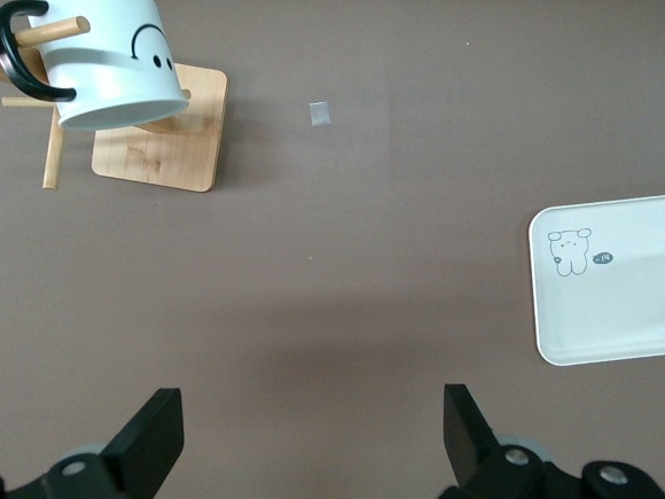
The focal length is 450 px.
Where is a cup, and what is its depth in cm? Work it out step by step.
Pixel: (112, 77)
Edges: (13, 82), (163, 33)
Apparent size = √((163 − 13)² + (82 − 33)²) = 158 px
Actual size ≈ 11.0 cm
Distance from the camera = focal length × actual size ÷ apparent size = 450 × 11.0 ÷ 158 = 31.3 cm
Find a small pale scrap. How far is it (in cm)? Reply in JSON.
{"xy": [319, 109], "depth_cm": 58.8}
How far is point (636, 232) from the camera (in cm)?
60.1
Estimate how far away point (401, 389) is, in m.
0.61
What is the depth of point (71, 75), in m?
0.29
